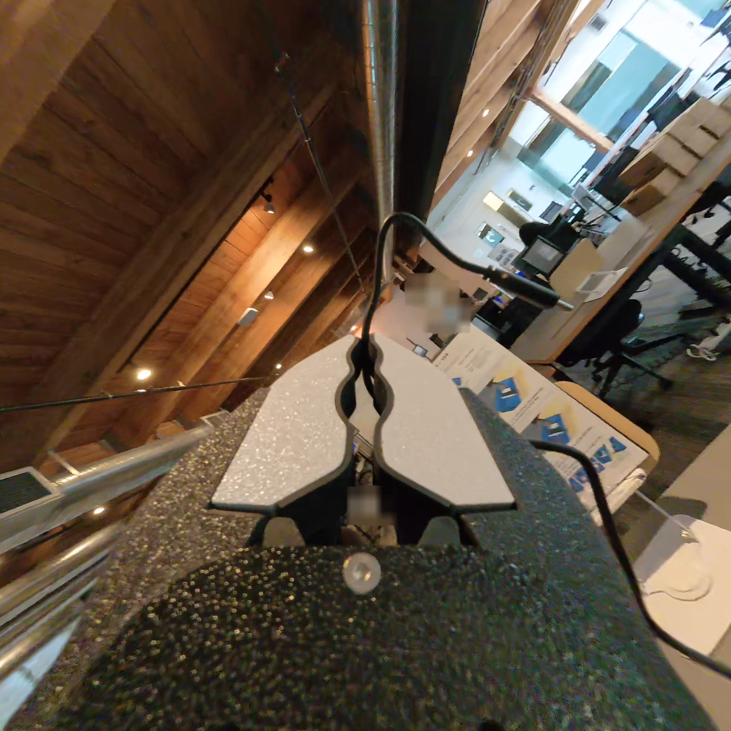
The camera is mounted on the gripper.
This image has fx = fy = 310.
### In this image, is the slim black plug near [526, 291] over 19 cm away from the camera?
No

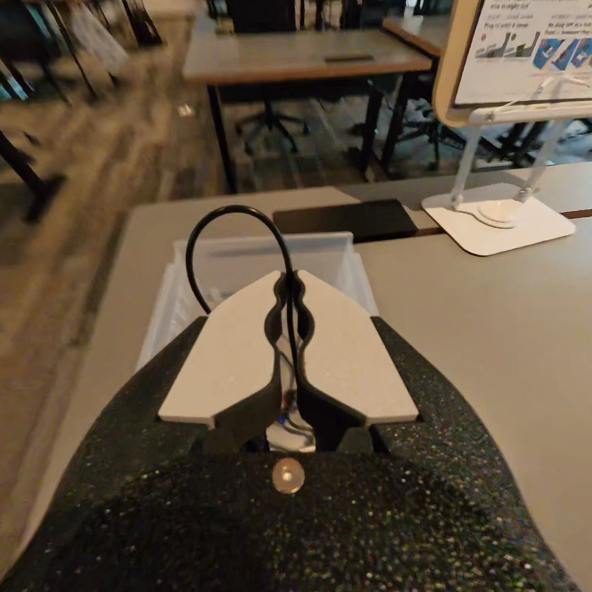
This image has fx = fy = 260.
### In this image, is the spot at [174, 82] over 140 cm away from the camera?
Yes

